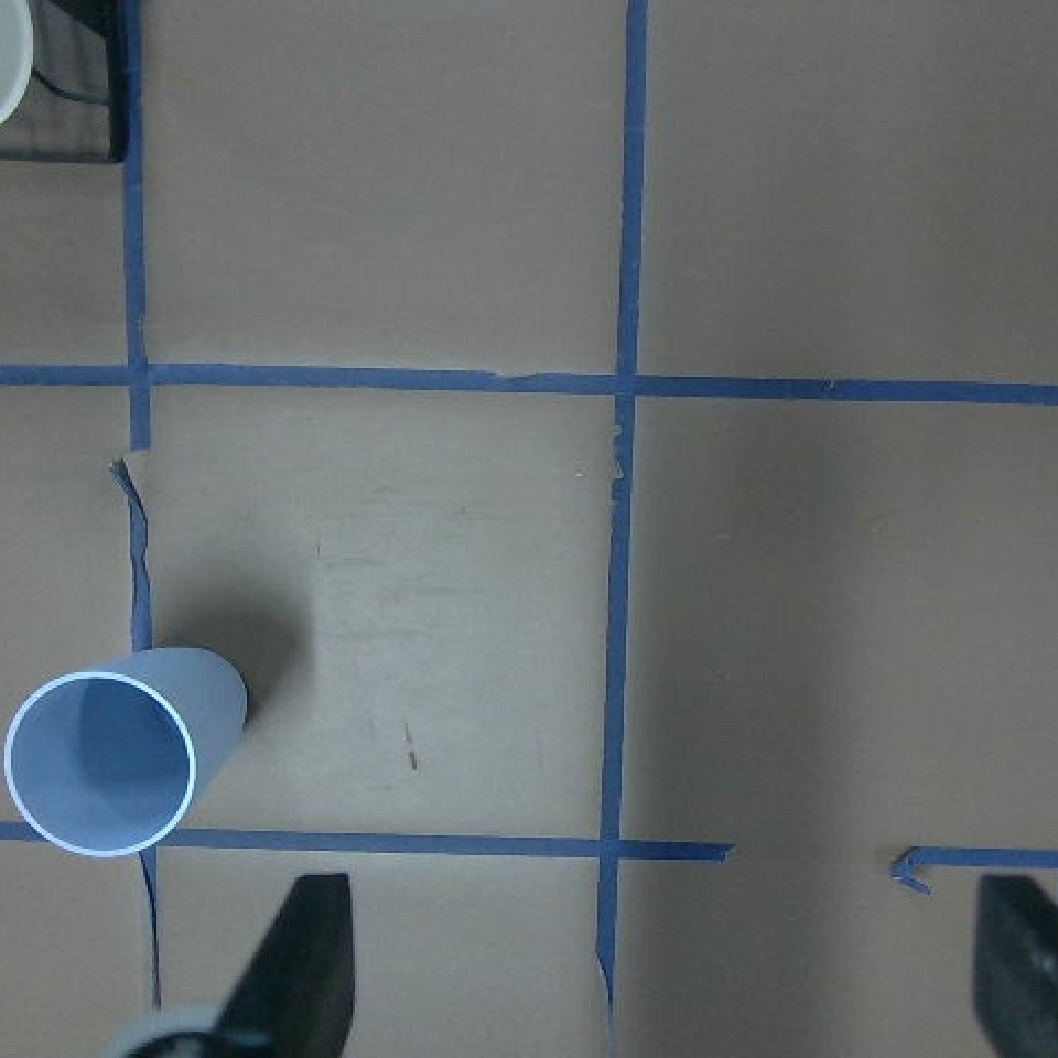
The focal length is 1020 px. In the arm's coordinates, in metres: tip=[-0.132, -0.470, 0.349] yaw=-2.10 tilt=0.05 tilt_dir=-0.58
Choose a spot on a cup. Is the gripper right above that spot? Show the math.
Cup: at (113, 748)
Where the gripper would land: (606, 599)
Error right in the image ≈ -0.237 m
Error up in the image ≈ -0.064 m
Image right, in the arm's axes = (cos(yaw), sin(yaw)) = (cos(-2.10), sin(-2.10)) = (-0.505, -0.863)
Image up, in the arm's axes = (-sin(yaw), cos(yaw)) = (0.863, -0.505)
Move = error right × image right + error up × image up = -0.237 × (-0.505, -0.863) + (-0.064) × (0.863, -0.505) = (0.064, 0.237) m
New position = tip + move = (-0.132, -0.470) + (0.064, 0.237) = (-0.068, -0.233) m
Length of the move = √(0.064² + 0.237²) = 0.245 m
Lined up (within 0.02 m)? 0.245 ≥ 0.02, so no
